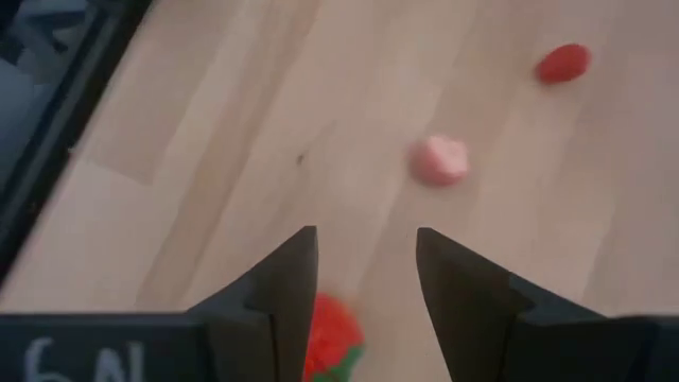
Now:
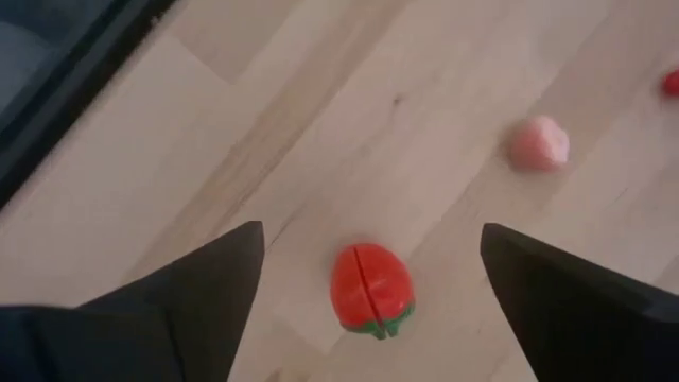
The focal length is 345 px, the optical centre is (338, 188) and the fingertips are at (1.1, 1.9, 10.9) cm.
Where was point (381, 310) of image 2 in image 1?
[325, 360]
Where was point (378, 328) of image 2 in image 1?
[328, 378]
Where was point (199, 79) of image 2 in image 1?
[120, 187]
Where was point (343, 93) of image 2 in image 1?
[252, 161]
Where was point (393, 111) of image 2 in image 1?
[301, 165]
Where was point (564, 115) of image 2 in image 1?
[457, 127]
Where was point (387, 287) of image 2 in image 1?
[328, 334]
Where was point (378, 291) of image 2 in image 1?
[318, 341]
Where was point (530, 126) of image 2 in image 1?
[424, 147]
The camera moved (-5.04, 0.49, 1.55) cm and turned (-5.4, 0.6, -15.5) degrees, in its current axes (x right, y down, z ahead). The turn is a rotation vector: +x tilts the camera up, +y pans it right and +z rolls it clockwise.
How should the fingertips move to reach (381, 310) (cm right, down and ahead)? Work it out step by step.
In image 1: (325, 360)
Lens distortion: small
Corrected for the turn = (325, 360) rotated by (5.4, -0.6, 15.5) degrees = (283, 312)
Parallax in x = 283 - 381 = -98 px
Pixels from centre = 283 - 338 = -55 px
Depth = (focal length * move right - pixels from centre * move ahead) / parallax = (345 * (-5.04) - (-55) * 1.55) / (-98) = (-1738.8 - (-85.25)) / (-98) = -1653.55 / (-98) = 16.9 cm
Right of the camera = (x - centre x) * depth / focal length = (381 - 338) * 16.9 / 345 = 2.1 cm
Down from the camera = (y - centre y) * depth / focal length = (310 - 188) * 16.9 / 345 = 6.0 cm
From the fingertips = (right, down, depth) - fingertips = (2.1, 6.0, 16.9) - (1.1, 1.9, 10.9) = (1.0, 4.1, 6.0) cm
Between the fingers? no
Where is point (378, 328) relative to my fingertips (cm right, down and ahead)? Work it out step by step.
In image 1: (328, 378)
Lens distortion: small
Corrected for the turn = (328, 378) rotated by (5.4, -0.6, 15.5) degrees = (281, 329)
Parallax in x = 281 - 378 = -97 px
Pixels from centre = 281 - 338 = -57 px
Depth = (focal length * move right - pixels from centre * move ahead) / parallax = (345 * (-5.04) - (-57) * 1.55) / (-97) = (-1738.8 - (-88.35)) / (-97) = -1650.45 / (-97) = 17.0 cm
Right of the camera = (x - centre x) * depth / focal length = (378 - 338) * 17.0 / 345 = 2.0 cm
Down from the camera = (y - centre y) * depth / focal length = (328 - 188) * 17.0 / 345 = 6.9 cm
From the fingertips = (right, down, depth) - fingertips = (2.0, 6.9, 17.0) - (1.1, 1.9, 10.9) = (0.9, 5.0, 6.1) cm
Between the fingers? no
